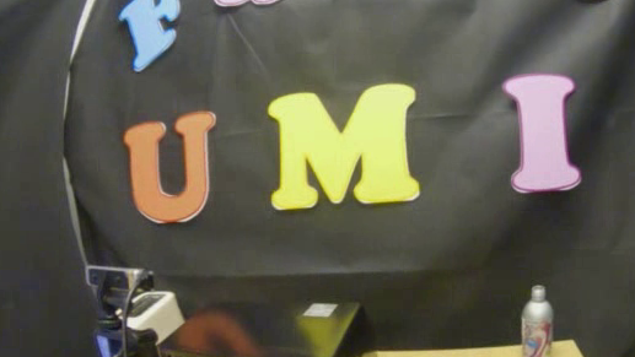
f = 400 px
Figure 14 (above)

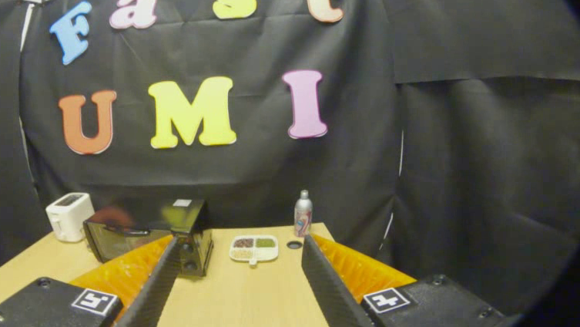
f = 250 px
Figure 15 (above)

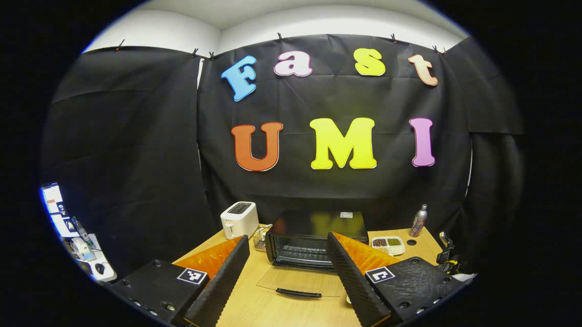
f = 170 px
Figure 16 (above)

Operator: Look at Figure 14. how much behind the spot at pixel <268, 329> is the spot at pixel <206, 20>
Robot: 36.8 cm
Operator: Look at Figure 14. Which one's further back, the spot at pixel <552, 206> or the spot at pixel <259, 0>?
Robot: the spot at pixel <259, 0>
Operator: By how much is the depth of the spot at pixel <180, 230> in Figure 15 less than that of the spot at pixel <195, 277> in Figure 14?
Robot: 50.7 cm
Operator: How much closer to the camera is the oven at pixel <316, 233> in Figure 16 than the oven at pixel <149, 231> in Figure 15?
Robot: 8.1 cm
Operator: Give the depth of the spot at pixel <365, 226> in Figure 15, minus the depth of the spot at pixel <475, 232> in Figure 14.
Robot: 31.7 cm
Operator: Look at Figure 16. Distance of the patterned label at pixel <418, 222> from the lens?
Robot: 51.5 cm
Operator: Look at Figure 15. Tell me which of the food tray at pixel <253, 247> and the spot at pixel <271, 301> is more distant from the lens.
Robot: the food tray at pixel <253, 247>
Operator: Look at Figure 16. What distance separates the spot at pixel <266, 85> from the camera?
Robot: 82.0 cm
